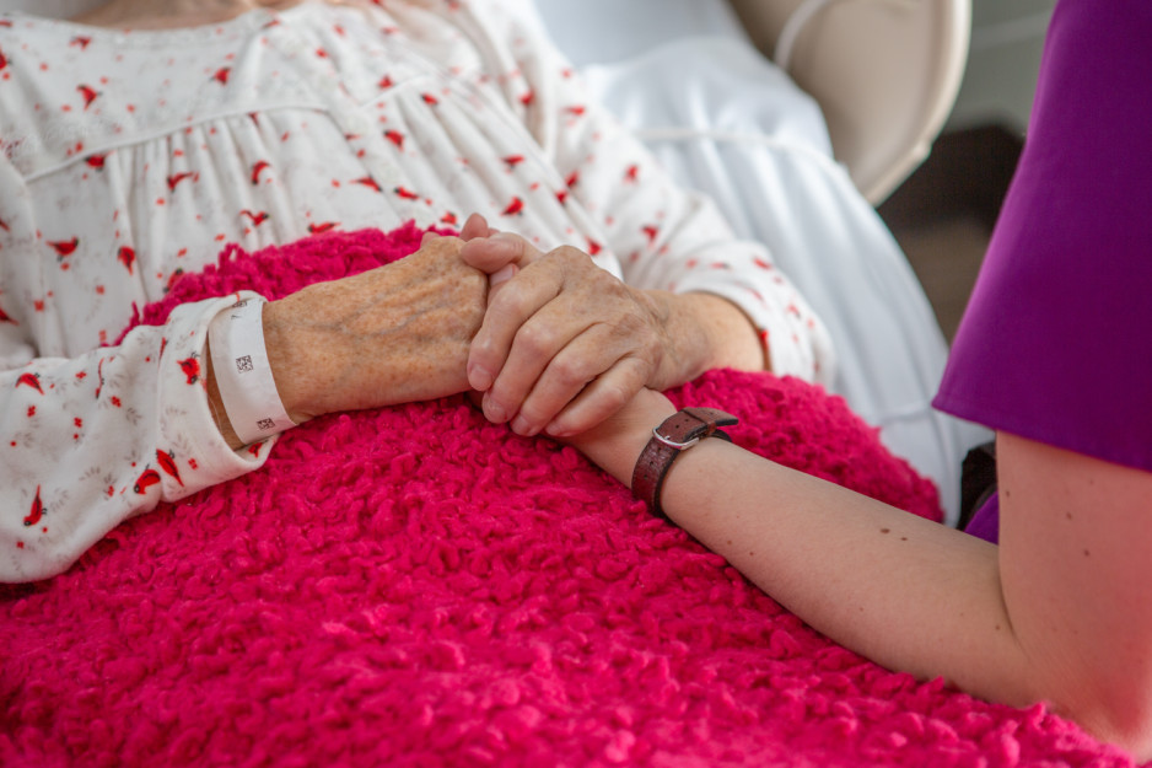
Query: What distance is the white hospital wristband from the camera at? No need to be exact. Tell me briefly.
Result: 53cm.
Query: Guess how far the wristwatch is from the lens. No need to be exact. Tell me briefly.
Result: Depth: 55cm.
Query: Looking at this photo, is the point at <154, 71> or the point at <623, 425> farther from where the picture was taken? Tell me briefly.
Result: The point at <154, 71> is the more distant one.
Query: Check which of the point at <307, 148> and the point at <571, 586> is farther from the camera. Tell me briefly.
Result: The point at <307, 148> is more distant.
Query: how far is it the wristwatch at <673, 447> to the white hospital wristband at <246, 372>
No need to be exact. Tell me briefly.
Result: About 20cm apart.
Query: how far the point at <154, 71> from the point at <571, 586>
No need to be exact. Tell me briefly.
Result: They're about 40cm apart.
